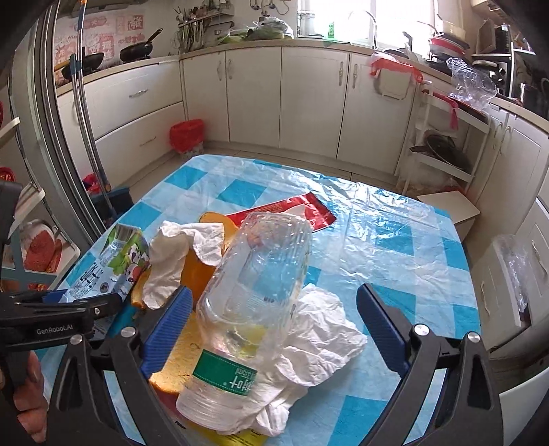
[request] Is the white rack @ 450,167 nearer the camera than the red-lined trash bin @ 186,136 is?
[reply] Yes
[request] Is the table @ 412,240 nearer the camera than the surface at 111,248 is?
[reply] No
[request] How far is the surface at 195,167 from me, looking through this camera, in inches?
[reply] Approximately 13.8 inches
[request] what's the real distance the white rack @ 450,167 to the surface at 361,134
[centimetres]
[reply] Approximately 52.3 centimetres
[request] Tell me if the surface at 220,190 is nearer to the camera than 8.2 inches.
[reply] No
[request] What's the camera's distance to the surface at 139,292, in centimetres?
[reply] Approximately 15.5 centimetres
